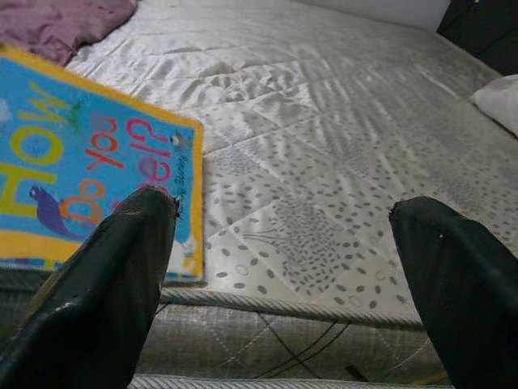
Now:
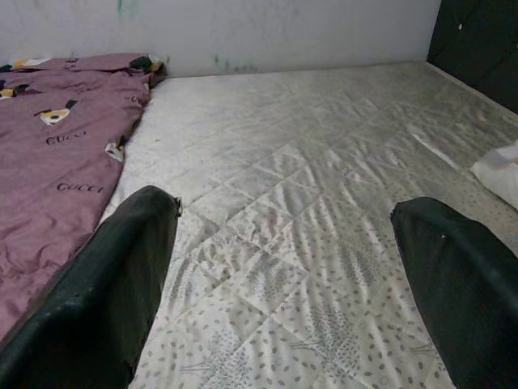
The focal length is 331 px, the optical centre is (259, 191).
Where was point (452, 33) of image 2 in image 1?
[465, 7]
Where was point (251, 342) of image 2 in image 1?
[263, 139]
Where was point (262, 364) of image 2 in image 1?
[274, 153]
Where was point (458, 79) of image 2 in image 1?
[463, 50]
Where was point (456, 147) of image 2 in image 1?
[458, 87]
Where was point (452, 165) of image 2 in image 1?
[454, 95]
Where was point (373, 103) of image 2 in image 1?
[386, 43]
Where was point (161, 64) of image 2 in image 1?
out of view
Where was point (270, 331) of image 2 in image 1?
[283, 138]
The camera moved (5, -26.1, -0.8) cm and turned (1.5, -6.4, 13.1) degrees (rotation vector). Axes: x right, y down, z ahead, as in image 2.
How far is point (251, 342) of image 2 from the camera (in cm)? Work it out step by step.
In image 1: (263, 139)
Lens distortion: small
With the camera's turn undone = (263, 139) rotated by (-1.5, 6.4, -13.1) degrees = (289, 144)
Disparity in y = 144 − 342 = -198 px
Pixels from centre = 144 − 191 = -47 px
Depth = (focal length × move down − pixels from centre × move ahead) ÷ disparity = (331 × (-26.1) − (-47) × (-0.8)) ÷ (-198) = (-8639.1 − 37.6) ÷ (-198) = -8676.7 ÷ (-198) = 43.8 cm
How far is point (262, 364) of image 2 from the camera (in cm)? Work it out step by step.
In image 1: (274, 153)
Lens distortion: small
With the camera's turn undone = (274, 153) rotated by (-1.5, 6.4, -13.1) degrees = (303, 155)
Disparity in y = 155 − 364 = -209 px
Pixels from centre = 155 − 191 = -36 px
Depth = (focal length × move down − pixels from centre × move ahead) ÷ disparity = (331 × (-26.1) − (-36) × (-0.8)) ÷ (-209) = (-8639.1 − 28.8) ÷ (-209) = -8667.9 ÷ (-209) = 41.5 cm
